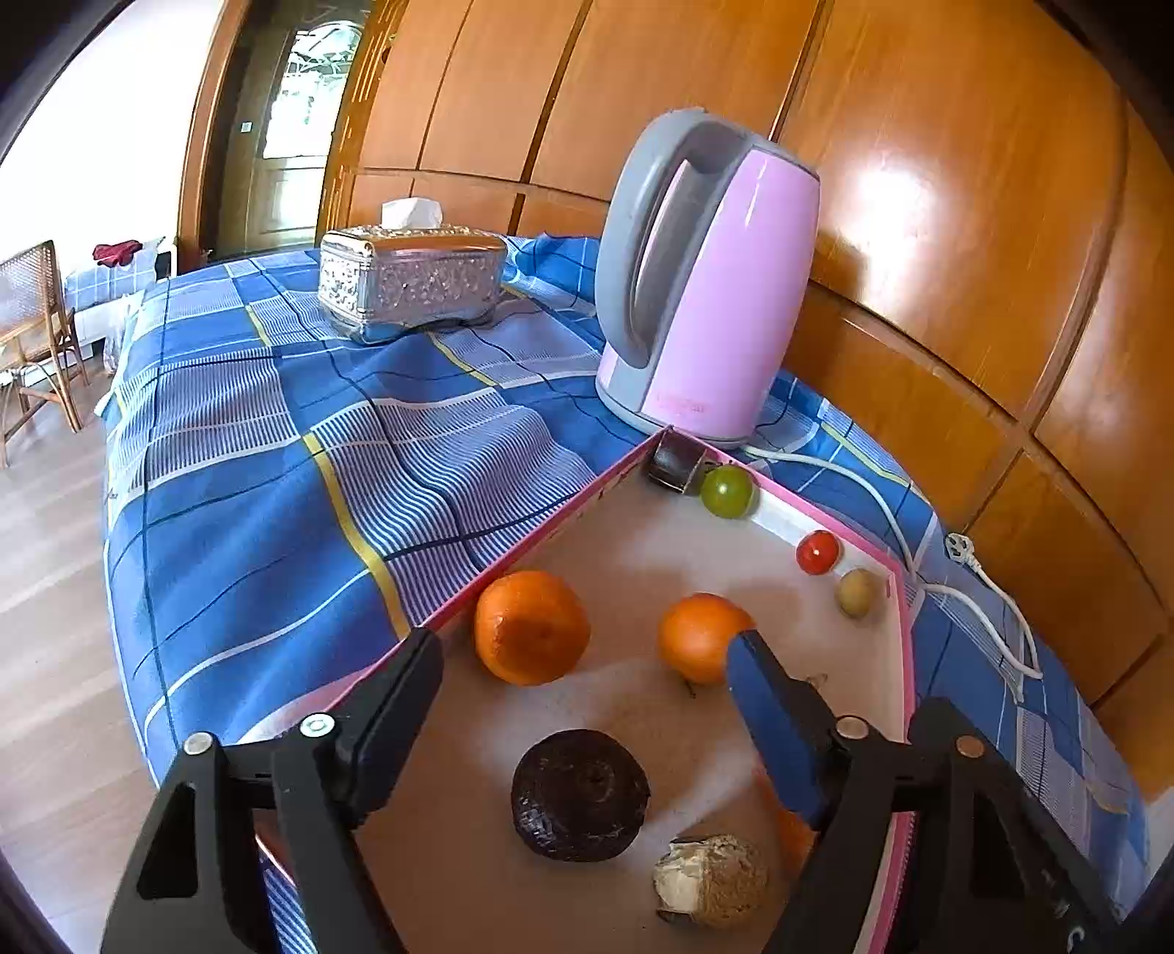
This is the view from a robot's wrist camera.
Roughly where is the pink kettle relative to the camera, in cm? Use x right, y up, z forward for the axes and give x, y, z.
(8.1, 17.2, 25.0)
